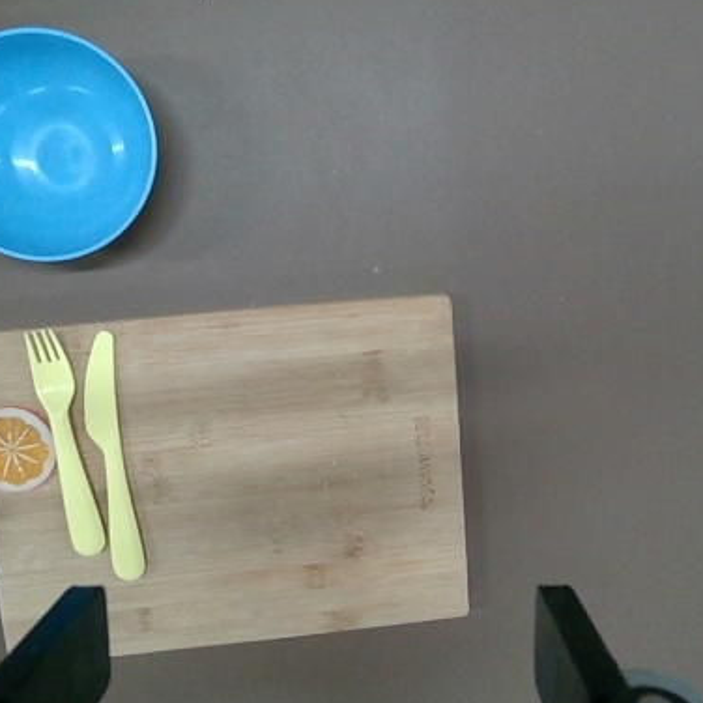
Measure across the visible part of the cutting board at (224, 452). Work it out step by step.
Real span ≈ 23.5 cm
Opposite edges: (213, 314), (240, 640)
Apparent span = √((240 − 213)² + (640 − 314)²) = 327 px
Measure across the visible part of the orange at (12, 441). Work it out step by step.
Real span ≈ 5.6 cm
Opposite edges: (12, 408), (12, 490)
Apparent span = 490 − 408 = 82 px
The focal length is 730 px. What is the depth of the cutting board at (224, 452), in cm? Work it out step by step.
Distance from the camera = focal length × real span / apparent span = 730 × 23.5 / 327 = 52.5 cm
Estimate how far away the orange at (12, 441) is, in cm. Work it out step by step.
Distance from the camera = focal length × real span / apparent span = 730 × 5.6 / 82 = 49.9 cm
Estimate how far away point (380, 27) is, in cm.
48.1
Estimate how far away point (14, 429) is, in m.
0.48
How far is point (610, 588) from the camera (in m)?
0.55
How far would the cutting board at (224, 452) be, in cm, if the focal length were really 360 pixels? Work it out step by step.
Distance from the camera = focal length × real span / apparent span = 360 × 23.5 / 327 = 25.9 cm
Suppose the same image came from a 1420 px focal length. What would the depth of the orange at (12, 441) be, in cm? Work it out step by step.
Distance from the camera = focal length × real span / apparent span = 1420 × 5.6 / 82 = 97.0 cm
